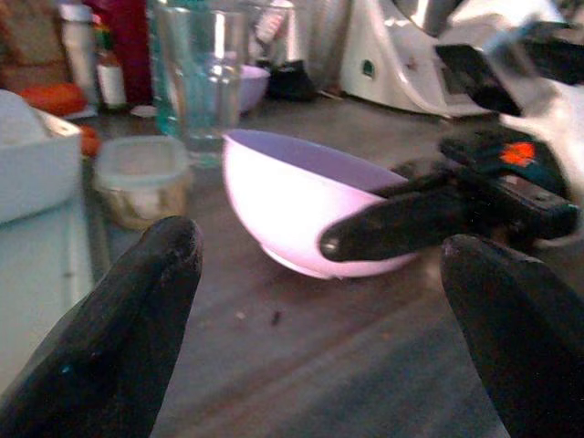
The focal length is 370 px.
Say which is more distant from the camera: the point at (x=145, y=328) or the bowl located at (x=292, y=210).
1. the bowl located at (x=292, y=210)
2. the point at (x=145, y=328)
Answer: 1.
whats closer to the camera the point at (x=31, y=42) or the point at (x=507, y=72)
1. the point at (x=507, y=72)
2. the point at (x=31, y=42)
Answer: 1.
What's the distance from my viewpoint to the point at (x=204, y=412)?
1. 24 cm
2. 16 cm
Answer: 2.
